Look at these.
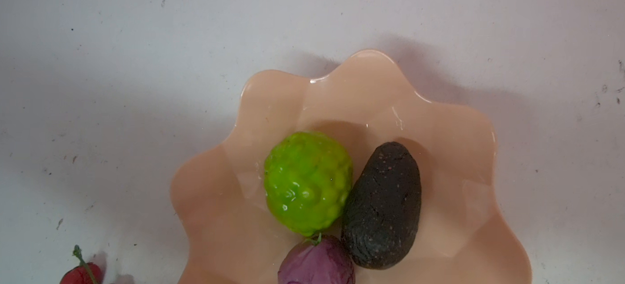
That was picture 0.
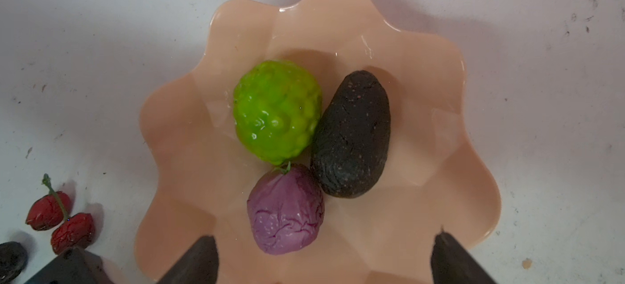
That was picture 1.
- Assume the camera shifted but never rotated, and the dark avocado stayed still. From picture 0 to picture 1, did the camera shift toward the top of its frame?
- no
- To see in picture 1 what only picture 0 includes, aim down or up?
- up
